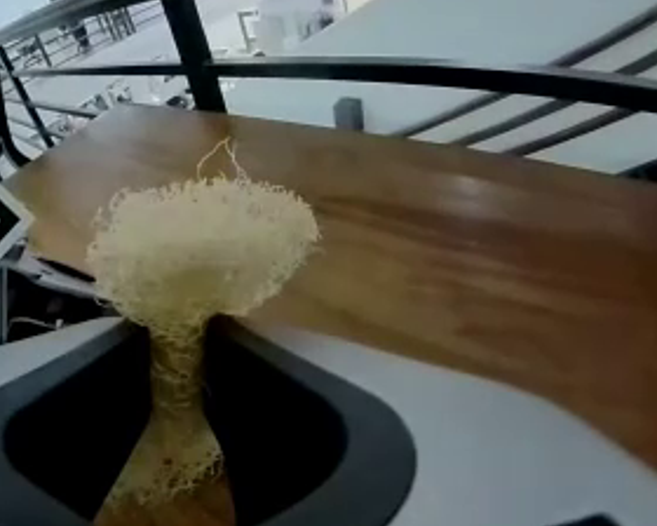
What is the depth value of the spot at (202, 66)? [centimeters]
That's 60.1 cm.
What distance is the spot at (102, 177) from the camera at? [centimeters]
Looks like 48.1 cm.
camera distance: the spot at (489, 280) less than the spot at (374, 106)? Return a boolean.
True
